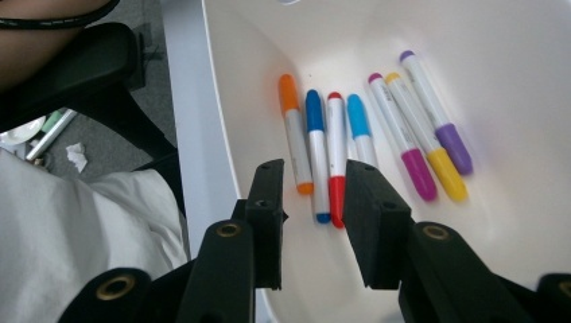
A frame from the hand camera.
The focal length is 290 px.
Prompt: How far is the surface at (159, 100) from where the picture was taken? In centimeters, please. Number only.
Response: 124.5

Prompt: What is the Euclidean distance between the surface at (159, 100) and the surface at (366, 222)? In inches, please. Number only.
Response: 52.0

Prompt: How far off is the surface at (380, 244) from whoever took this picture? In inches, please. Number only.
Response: 3.0

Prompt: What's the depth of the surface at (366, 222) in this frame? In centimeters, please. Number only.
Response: 8.2

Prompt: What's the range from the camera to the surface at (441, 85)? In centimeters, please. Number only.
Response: 27.9

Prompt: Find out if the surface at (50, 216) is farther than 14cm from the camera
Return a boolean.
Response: true

